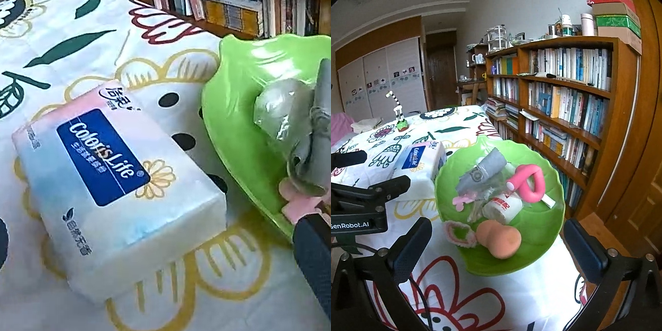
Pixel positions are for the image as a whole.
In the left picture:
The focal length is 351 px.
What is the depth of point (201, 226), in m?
0.18
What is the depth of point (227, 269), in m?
0.19
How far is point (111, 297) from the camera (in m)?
0.18
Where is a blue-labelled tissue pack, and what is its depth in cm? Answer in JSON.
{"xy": [117, 187], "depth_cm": 17.9}
